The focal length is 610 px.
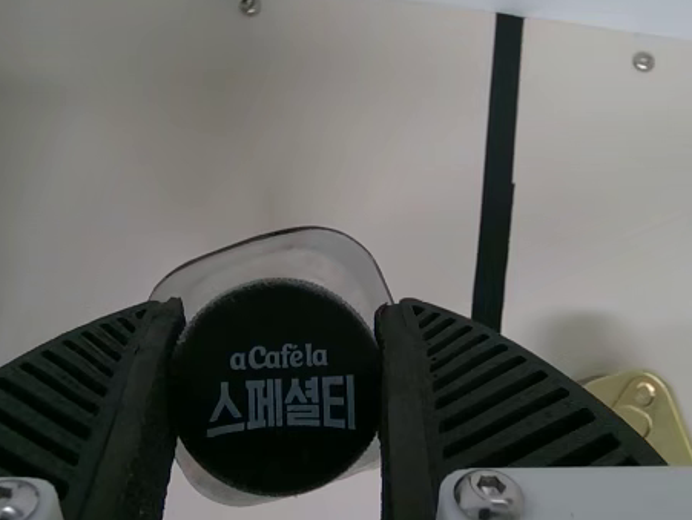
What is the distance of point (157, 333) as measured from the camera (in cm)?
10.4

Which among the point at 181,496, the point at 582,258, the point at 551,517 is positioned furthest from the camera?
the point at 582,258

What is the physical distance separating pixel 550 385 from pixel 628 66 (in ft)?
1.22

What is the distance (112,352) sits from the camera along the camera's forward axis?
0.325 feet

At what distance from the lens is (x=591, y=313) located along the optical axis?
14.23 inches

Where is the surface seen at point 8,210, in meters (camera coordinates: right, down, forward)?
(-0.204, -0.030, 0.356)

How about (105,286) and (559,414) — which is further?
(105,286)

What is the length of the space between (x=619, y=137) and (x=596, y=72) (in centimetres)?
4.5

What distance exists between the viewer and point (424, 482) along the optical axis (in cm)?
7.2

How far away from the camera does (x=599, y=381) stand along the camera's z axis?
0.31 meters

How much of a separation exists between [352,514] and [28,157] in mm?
287

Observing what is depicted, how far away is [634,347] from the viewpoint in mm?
358

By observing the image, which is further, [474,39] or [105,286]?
[474,39]

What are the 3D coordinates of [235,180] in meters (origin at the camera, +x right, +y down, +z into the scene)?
(-0.068, -0.048, 0.367)

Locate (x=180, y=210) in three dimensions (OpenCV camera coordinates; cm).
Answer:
(-10.0, -2.9, 36.1)

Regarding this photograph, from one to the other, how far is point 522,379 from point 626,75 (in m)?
0.37

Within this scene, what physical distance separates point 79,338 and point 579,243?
329 mm

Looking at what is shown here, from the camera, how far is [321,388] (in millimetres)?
99

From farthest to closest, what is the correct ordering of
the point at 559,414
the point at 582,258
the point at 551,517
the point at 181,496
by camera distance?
the point at 582,258
the point at 181,496
the point at 559,414
the point at 551,517

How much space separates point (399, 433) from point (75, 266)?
31.9 cm

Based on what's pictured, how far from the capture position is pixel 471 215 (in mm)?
370

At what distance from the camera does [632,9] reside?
383 millimetres

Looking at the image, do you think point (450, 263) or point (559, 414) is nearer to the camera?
point (559, 414)
